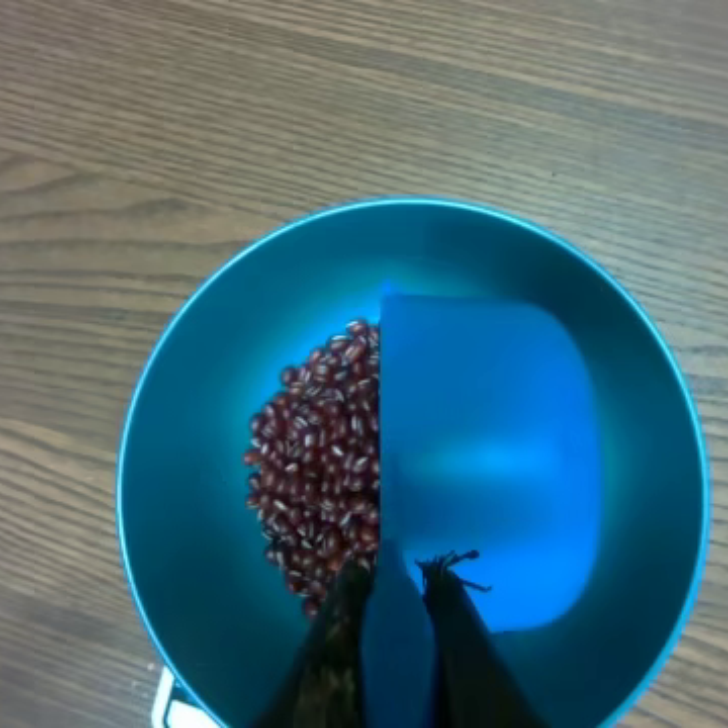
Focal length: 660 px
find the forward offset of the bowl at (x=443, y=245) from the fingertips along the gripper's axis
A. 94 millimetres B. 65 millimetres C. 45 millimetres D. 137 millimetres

D.

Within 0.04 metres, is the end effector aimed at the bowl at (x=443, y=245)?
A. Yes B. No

A.

